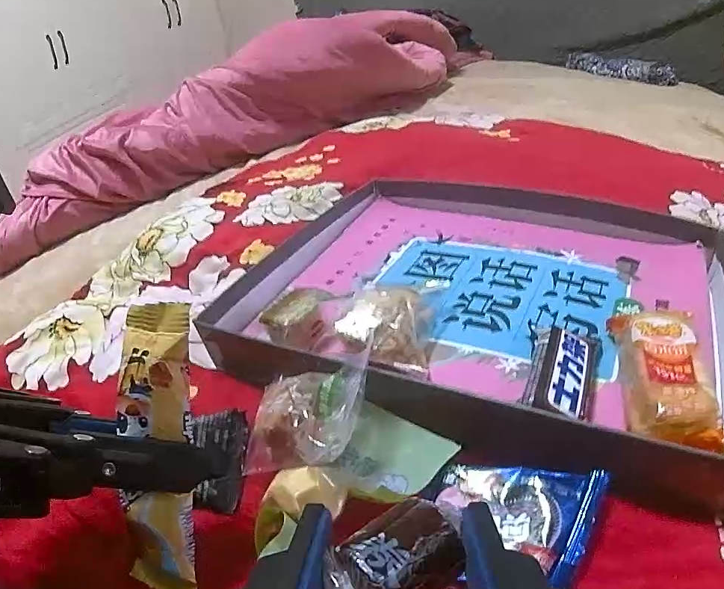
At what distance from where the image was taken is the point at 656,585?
0.380 ft

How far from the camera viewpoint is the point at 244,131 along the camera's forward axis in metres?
0.765

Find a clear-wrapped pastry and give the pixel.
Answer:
[395,324]

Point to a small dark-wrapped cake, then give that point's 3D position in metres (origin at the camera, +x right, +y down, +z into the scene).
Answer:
(395, 560), at (0.007, 0.060, 0.092)

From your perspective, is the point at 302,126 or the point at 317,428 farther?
the point at 302,126

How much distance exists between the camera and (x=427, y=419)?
0.189m

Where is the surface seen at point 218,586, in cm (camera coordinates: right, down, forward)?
(-6.3, 11.6, 15.5)

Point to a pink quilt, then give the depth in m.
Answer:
[253,93], 0.761 m

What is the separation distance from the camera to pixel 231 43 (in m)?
2.572

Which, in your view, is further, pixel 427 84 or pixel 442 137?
pixel 427 84

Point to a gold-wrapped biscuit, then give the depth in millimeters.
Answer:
(296, 318), 253 millimeters

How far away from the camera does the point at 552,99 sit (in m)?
0.869

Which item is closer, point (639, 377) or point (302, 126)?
point (639, 377)

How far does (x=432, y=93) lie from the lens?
3.404ft

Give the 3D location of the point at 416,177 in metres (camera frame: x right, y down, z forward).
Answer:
(0.055, -0.126, 0.478)

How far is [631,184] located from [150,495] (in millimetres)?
486

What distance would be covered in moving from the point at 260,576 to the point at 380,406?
0.403 ft

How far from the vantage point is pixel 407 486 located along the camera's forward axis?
0.532ft

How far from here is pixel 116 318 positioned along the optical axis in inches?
13.44

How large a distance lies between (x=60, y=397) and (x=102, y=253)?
33.0cm

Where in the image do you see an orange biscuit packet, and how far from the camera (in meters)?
[668,377], 0.162 meters

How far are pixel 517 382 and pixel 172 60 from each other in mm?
2894

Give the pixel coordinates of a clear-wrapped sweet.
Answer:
(306, 415)
